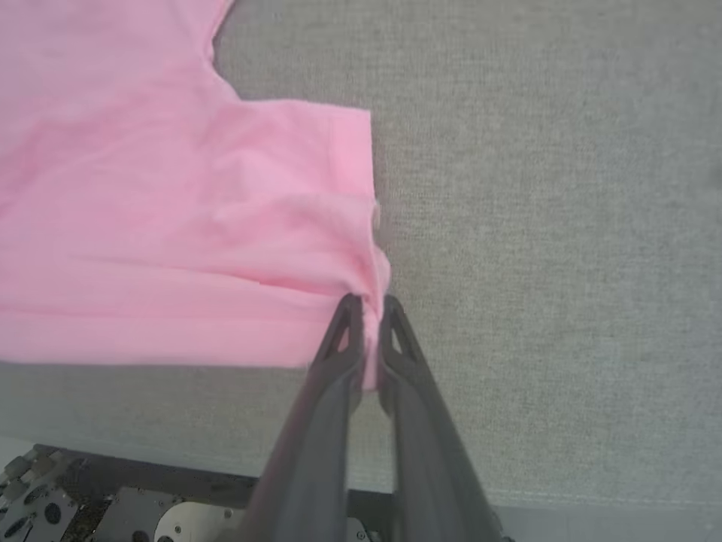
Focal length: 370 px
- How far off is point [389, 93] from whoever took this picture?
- 6.9 in
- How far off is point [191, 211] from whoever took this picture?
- 6.9 in
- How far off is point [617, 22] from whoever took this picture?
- 6.5 in
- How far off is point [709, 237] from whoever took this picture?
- 6.0 in
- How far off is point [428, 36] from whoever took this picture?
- 6.9 in
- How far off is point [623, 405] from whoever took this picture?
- 6.0 in
